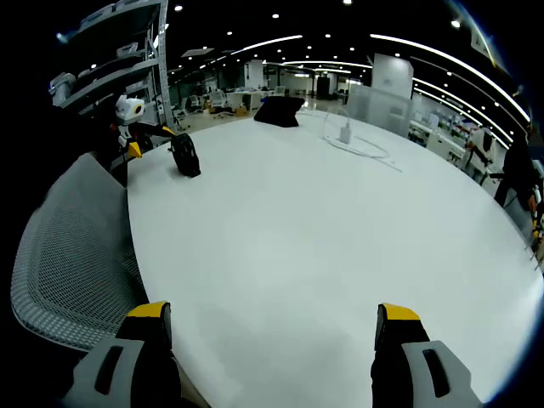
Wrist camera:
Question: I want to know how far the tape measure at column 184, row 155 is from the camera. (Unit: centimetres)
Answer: I'd estimate 34.3 cm.

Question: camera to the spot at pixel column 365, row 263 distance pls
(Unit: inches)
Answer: The camera is 7.8 in from the spot at pixel column 365, row 263.

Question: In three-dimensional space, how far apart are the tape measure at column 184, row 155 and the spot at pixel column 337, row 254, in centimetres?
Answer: I get 35.3 cm.

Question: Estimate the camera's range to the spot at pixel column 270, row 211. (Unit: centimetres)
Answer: About 26.8 cm.

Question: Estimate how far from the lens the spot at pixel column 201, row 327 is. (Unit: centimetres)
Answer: I'd estimate 14.4 cm.

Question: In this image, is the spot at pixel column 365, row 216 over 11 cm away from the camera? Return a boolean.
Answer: true

